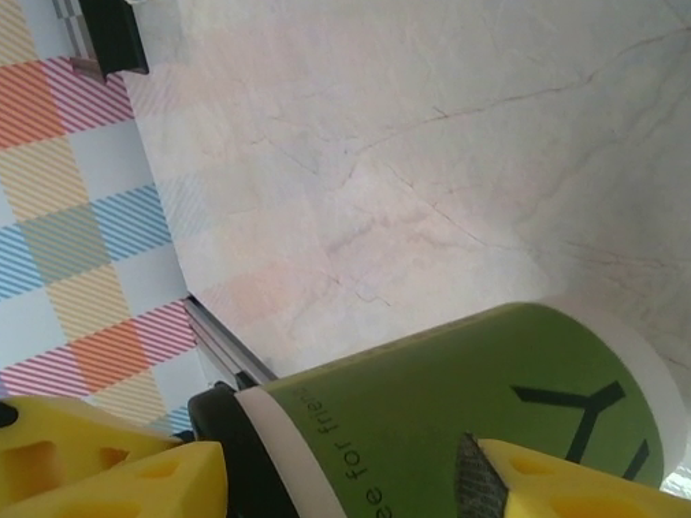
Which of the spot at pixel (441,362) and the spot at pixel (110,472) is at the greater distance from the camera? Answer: spot at pixel (441,362)
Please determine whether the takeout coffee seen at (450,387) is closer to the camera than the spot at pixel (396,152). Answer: yes
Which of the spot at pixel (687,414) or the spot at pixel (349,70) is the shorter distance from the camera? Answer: spot at pixel (687,414)
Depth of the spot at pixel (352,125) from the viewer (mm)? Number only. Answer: 255
